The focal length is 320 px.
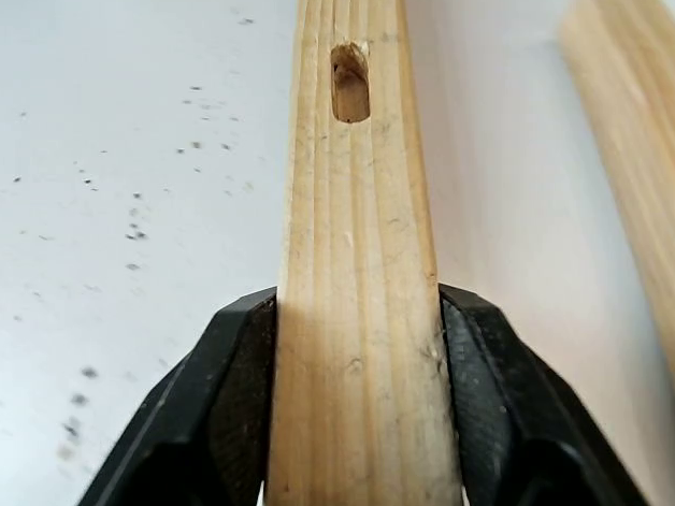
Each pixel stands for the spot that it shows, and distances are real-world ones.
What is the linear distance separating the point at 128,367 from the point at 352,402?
60 mm

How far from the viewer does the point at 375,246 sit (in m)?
0.087

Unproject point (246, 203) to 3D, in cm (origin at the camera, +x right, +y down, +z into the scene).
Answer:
(-3.0, -1.6, 11.0)

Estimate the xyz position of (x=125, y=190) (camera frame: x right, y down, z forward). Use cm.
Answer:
(-7.2, -2.1, 11.6)

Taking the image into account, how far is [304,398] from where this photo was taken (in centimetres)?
7.2

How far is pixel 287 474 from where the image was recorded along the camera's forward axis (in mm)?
65

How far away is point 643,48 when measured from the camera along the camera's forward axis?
10.7cm

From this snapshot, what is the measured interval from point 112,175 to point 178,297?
55 millimetres

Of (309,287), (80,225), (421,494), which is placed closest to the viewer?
(421,494)

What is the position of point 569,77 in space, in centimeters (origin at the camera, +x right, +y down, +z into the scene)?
(9.6, -7.3, 13.6)

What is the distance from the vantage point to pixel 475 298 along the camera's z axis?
0.248 feet

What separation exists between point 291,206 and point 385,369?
0.168 feet

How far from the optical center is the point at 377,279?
0.273 feet

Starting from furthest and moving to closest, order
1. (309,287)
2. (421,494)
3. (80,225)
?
(80,225) → (309,287) → (421,494)

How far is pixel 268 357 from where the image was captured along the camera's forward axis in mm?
75

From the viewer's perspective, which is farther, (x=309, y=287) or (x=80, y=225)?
(x=80, y=225)

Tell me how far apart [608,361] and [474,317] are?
57 millimetres

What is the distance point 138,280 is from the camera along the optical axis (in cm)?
10.0

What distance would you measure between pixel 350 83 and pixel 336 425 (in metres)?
0.111

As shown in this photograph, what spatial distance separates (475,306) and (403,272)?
0.020m

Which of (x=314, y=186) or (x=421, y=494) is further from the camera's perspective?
(x=314, y=186)

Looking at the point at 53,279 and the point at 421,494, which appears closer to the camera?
the point at 421,494

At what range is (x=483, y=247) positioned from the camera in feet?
0.332
